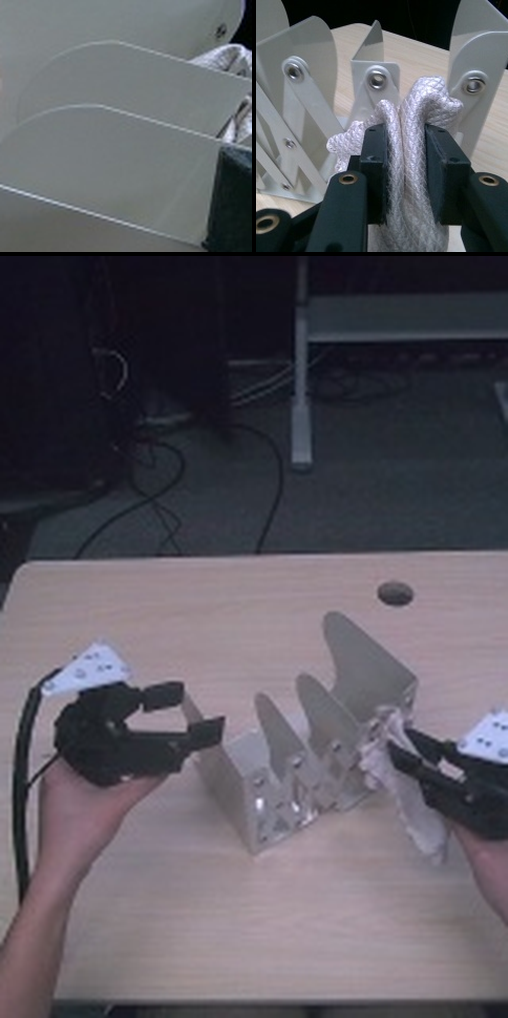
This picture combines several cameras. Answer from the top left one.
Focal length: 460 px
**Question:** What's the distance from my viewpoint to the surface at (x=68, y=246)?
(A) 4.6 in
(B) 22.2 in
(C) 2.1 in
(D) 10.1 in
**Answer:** A

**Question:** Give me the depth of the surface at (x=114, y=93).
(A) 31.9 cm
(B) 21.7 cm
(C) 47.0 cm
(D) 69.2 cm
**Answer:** B

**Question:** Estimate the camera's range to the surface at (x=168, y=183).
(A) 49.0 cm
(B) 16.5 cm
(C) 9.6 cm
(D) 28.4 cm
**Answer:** B

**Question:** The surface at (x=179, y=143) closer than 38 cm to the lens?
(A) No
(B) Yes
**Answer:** B

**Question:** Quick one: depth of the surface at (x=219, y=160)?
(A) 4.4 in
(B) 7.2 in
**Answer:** A

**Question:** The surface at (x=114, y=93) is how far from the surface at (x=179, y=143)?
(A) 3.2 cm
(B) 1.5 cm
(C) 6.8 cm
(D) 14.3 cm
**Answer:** C

